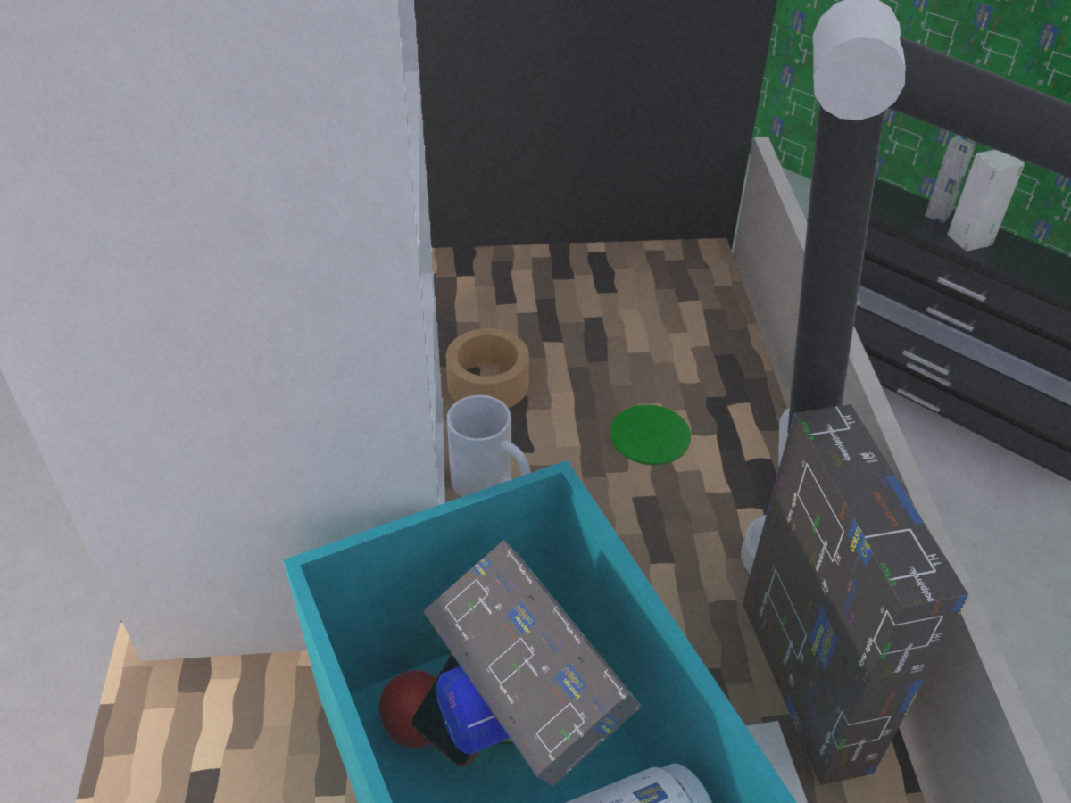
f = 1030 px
**Do you think the box at x=530, y=664 or the mug at x=481, y=454 is closer to the camera? Tell me briefly.**
The nearer one is the box.

**Is point x=1, y=379 more remote from the camera than point x=870, y=795? True or false?**
True.

**What is the true 3D distance from the box at x=530, y=664 to the mug at x=481, y=454? Tell me briefly.**
14.1 inches or so.

**Camera distance of point x=598, y=331? Tell me briefly.**
I'd estimate 54.5 inches.

**Give the depth of point x=766, y=570 relative to the camera. Tell me briefly.**
I'd estimate 39.2 inches.

**What's the camera depth reading for point x=410, y=37? Tell me briefly.**
35.5 inches, roughly.

**From where this photo was taken, how far away is point x=472, y=513? Tell me briefly.**
Roughly 35.2 inches from the viewpoint.

